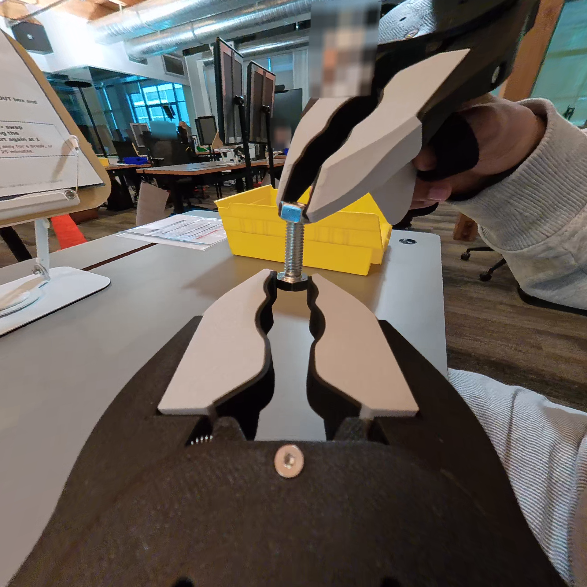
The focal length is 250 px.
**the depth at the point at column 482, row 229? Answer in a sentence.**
It's roughly 22.9 centimetres from the lens.

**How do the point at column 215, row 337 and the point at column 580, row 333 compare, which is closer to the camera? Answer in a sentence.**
That's the point at column 215, row 337.

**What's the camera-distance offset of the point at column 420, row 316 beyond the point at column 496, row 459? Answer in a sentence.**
The point at column 420, row 316 sits 25.3 centimetres further back.

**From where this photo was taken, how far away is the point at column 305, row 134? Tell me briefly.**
Approximately 12.7 centimetres.

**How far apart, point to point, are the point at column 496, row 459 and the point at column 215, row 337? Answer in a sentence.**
It's about 8.1 centimetres.

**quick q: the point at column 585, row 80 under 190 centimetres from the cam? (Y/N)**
N.

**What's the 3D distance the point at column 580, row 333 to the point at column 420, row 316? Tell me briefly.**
Looks like 171.6 centimetres.

